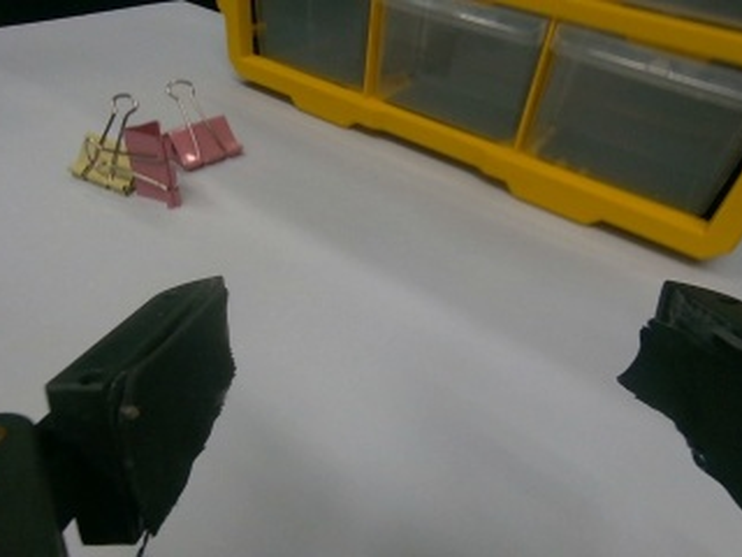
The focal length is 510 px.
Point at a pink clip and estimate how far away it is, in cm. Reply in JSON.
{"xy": [154, 172], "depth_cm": 27.8}
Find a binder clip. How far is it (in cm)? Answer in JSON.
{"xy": [200, 142], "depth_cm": 32.1}
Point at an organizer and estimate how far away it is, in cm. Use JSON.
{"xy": [624, 107], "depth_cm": 28.0}
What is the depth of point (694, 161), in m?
0.273
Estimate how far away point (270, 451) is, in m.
0.181
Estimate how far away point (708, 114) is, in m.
0.258
